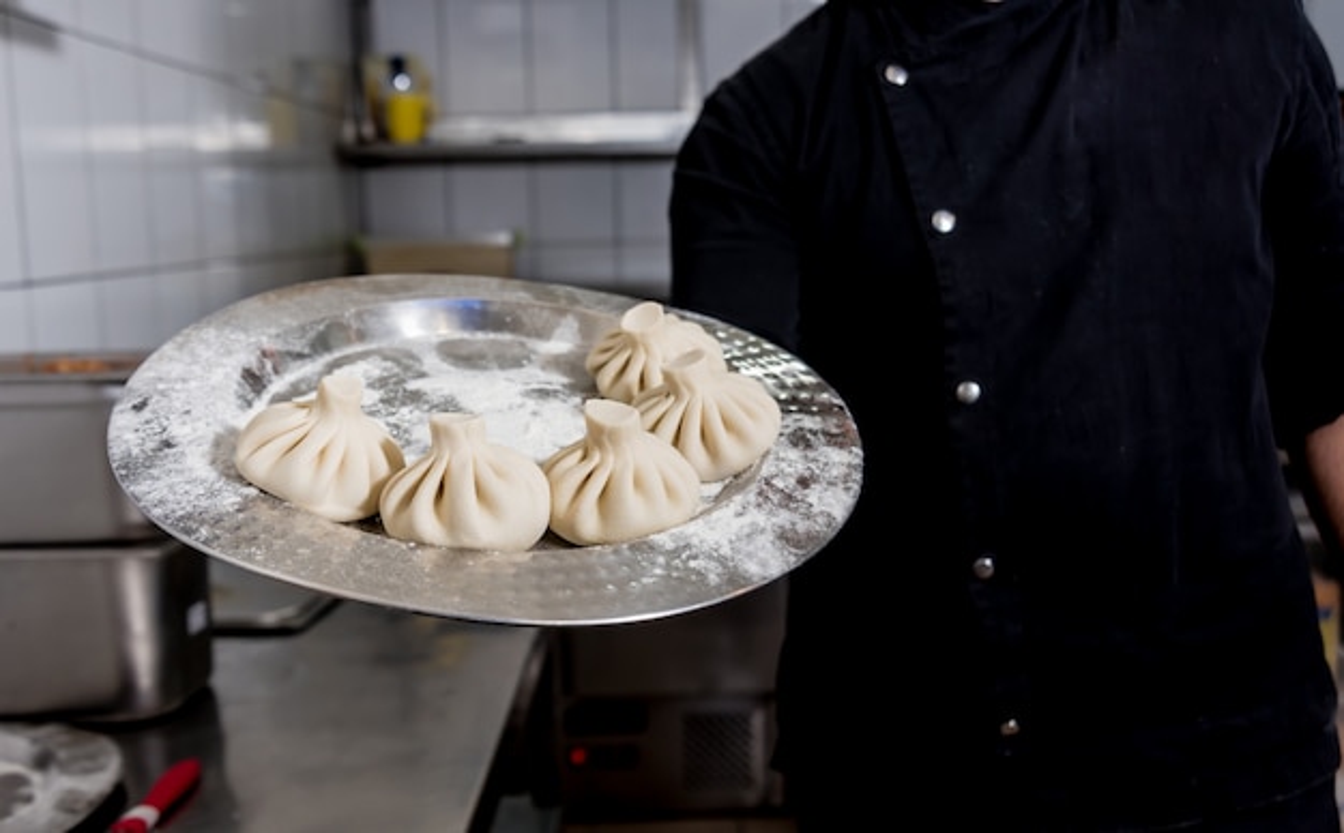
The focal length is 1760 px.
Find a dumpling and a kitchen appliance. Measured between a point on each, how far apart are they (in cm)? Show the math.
Dumpling: pixel (466, 492), depth ≈ 86.1 cm
Kitchen appliance: pixel (670, 713), depth ≈ 224.9 cm
Difference in the image plane ≈ 35.8 cm
Depth difference = 224.9 - 86.1 = 138.8 cm
Distance = √(difference in the image plane² + depth difference²) = √(35.8² + 138.8²) = 143.3 cm
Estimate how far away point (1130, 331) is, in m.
1.204
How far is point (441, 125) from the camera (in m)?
2.886
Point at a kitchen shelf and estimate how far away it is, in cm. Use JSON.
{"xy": [535, 140], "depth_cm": 281.9}
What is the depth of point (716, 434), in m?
0.957
